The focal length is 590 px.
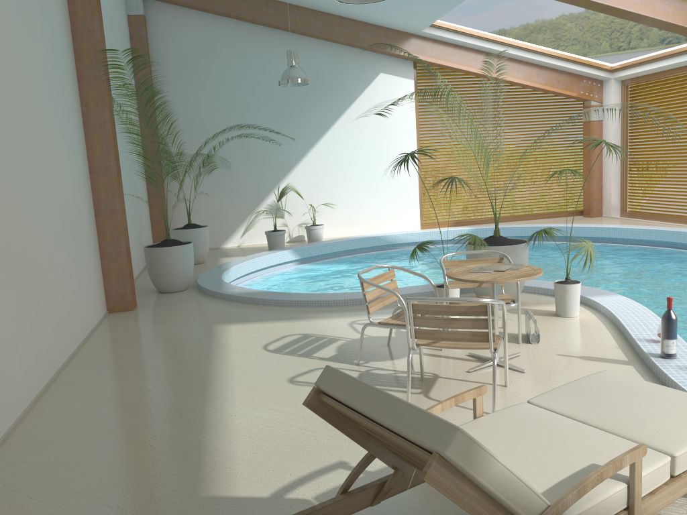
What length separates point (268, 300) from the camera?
22.9 feet

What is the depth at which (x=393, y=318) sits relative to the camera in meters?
4.66

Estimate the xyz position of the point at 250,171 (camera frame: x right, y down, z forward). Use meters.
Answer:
(-1.93, -1.79, 12.39)

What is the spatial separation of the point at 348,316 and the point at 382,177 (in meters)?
7.18

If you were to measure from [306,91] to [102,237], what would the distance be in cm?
663

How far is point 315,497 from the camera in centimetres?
287

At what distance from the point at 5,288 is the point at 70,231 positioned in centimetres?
190

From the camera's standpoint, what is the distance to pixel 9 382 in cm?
394

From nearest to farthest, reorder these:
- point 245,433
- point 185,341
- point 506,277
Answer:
point 245,433, point 506,277, point 185,341

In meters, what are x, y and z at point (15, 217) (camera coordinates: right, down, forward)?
(-2.39, -0.29, 4.34)

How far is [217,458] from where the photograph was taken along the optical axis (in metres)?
3.33

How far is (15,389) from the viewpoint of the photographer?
4.02m

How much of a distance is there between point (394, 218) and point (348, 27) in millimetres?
4087

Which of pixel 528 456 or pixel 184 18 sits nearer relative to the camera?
pixel 528 456

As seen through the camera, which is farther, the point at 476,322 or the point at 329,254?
the point at 329,254

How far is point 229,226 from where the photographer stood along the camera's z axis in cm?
1246

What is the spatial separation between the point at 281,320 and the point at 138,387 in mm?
1959

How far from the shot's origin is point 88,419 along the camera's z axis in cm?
398

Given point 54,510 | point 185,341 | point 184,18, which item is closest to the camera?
point 54,510

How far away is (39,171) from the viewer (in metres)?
5.01

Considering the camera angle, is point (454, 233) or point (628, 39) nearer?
point (454, 233)

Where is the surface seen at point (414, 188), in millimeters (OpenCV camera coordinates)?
(1577, -1518, 13131)

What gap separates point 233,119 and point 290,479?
1014 centimetres
